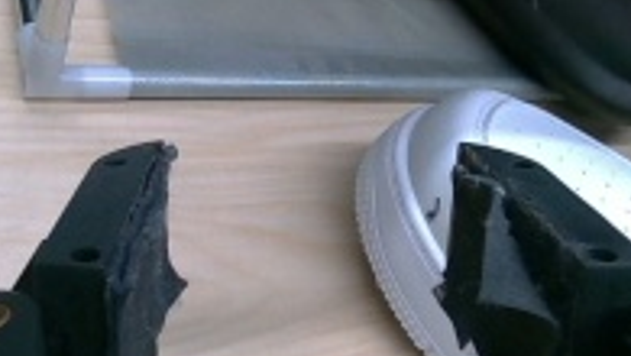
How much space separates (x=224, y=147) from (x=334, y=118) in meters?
0.054

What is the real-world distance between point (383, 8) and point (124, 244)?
0.890ft

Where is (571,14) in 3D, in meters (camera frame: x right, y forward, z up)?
(0.118, 0.337, 0.076)

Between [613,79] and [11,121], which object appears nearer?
[11,121]

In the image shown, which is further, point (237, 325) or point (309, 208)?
point (309, 208)

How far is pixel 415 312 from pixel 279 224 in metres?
0.057

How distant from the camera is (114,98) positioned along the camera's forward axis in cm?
24.0

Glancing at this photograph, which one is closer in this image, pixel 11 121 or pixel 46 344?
pixel 46 344

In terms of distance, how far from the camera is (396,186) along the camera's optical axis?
0.212m

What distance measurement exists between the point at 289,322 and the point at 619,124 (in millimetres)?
198

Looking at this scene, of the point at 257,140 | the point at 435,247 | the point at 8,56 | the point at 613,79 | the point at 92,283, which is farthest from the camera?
the point at 613,79

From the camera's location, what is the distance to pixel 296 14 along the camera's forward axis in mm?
301

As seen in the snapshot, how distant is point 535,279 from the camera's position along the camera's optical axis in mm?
86

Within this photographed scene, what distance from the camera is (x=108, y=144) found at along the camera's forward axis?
0.752 feet

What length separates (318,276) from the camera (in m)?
0.234

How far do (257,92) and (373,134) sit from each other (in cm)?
5.2

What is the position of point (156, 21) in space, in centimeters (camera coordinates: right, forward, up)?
(-6.1, 26.4, 6.0)

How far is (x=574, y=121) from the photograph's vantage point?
353 millimetres

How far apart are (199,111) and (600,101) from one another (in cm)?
18.1

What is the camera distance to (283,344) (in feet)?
0.703

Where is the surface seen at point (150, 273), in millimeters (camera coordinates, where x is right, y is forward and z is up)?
(-21, 86, -12)

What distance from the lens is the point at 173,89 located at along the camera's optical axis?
0.814 ft

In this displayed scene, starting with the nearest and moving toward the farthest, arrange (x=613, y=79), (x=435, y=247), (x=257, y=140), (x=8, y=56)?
1. (x=435, y=247)
2. (x=8, y=56)
3. (x=257, y=140)
4. (x=613, y=79)
